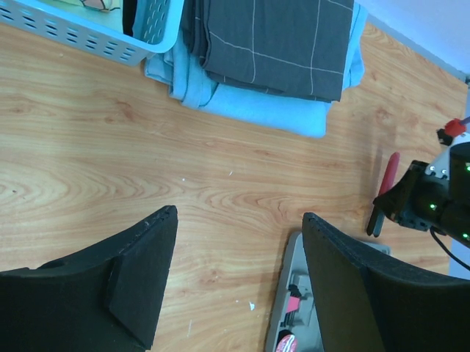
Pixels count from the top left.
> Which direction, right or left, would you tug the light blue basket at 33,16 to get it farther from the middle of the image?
left
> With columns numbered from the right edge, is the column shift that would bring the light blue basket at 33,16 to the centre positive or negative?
negative
